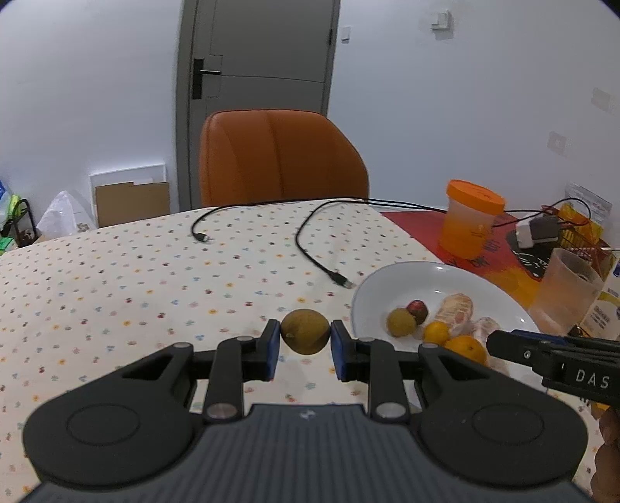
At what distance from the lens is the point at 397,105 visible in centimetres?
107.2

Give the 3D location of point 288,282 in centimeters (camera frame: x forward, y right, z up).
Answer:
(31.7, -2.1, -2.7)

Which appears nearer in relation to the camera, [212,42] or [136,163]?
[212,42]

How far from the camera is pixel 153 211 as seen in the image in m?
1.419

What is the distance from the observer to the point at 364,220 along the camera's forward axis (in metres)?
0.483

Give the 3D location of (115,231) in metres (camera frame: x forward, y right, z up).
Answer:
(0.370, -0.294, 0.041)

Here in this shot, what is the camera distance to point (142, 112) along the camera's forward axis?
1195mm

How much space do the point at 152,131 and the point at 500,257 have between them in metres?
1.592

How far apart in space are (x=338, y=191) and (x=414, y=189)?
527mm

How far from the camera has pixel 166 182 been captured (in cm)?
139.5

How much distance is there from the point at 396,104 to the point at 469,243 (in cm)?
93.8

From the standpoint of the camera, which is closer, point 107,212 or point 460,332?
point 460,332

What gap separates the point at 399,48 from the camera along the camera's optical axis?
94.7 cm

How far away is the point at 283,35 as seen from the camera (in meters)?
1.242

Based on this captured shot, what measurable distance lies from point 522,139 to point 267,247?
0.787 metres

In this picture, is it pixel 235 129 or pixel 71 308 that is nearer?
pixel 71 308

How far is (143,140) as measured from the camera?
1.274 meters

